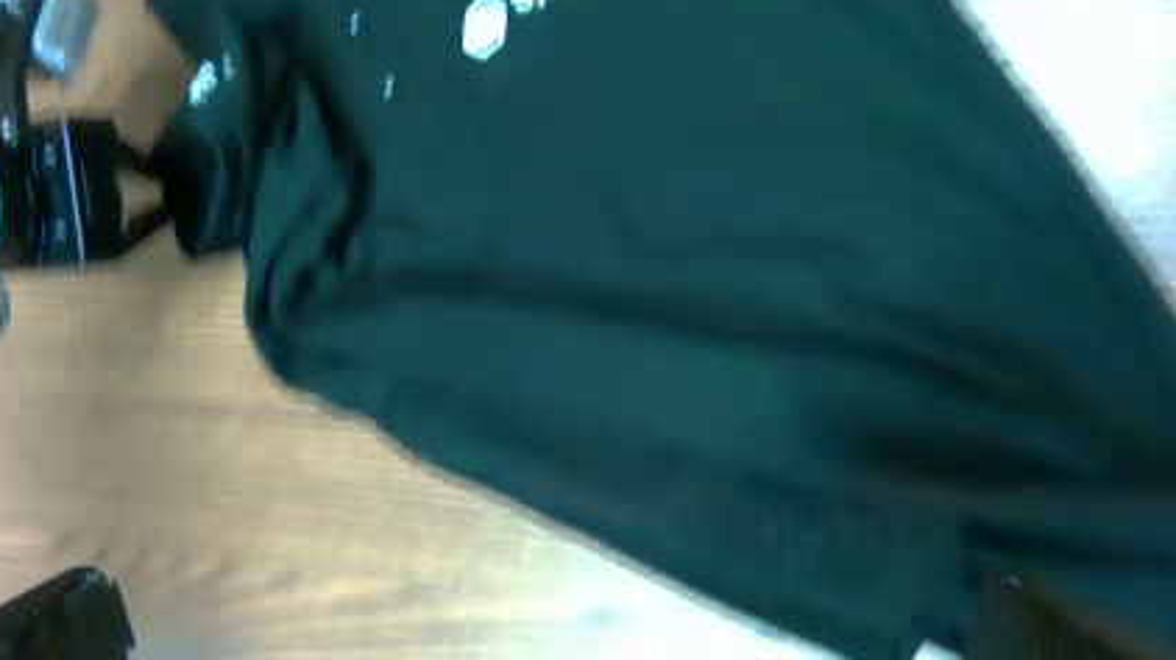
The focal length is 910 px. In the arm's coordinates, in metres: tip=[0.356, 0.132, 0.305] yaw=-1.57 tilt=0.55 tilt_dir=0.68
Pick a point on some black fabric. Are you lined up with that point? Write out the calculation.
Black fabric: at (686, 254)
Spot straight below the gripper: (810, 365)
Gap right in the image ≈ -0.053 m
Gap up in the image ≈ 0.047 m
Image right, in the arm's axes = (cos(yaw), sin(yaw)) = (cos(-1.57), sin(-1.57)) = (0.001, -1.000)
Image up, in the arm's axes = (-sin(yaw), cos(yaw)) = (1.000, 0.001)
Move = gap right · image right + gap up · image up = -0.053 · (0.001, -1.000) + 0.047 · (1.000, 0.001) = (0.047, 0.053) m
Target = tip + move = (0.356, 0.132) + (0.047, 0.053) = (0.403, 0.185) m
Distance to move = √(0.047² + 0.053²) = 0.071 m
Lined up (within 0.02 m)? 0.071 ≥ 0.02, so no
